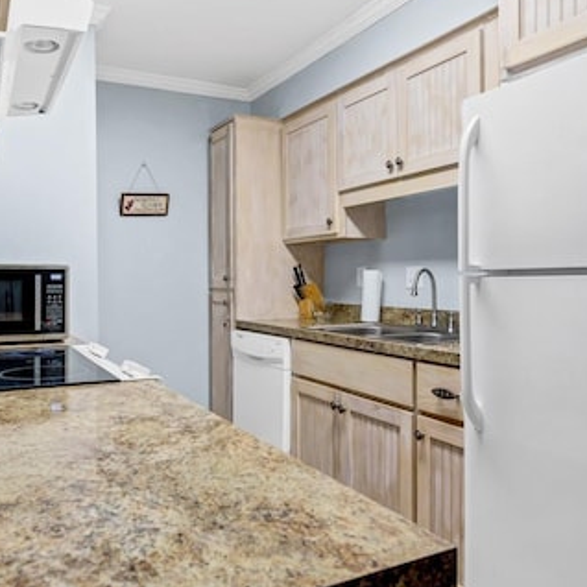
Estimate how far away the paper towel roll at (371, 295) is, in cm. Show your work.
Endpoints: (372, 269), (371, 322)
Physical size ≈ 27.2 cm
Size in the image = sqrt((372 - 371)^2 + (322 - 269)^2) = 53 px
Focal length ≈ 600 px
Distance = focal length * physical size / size in the image = 600 * 27.2 / 53 = 307.9 cm
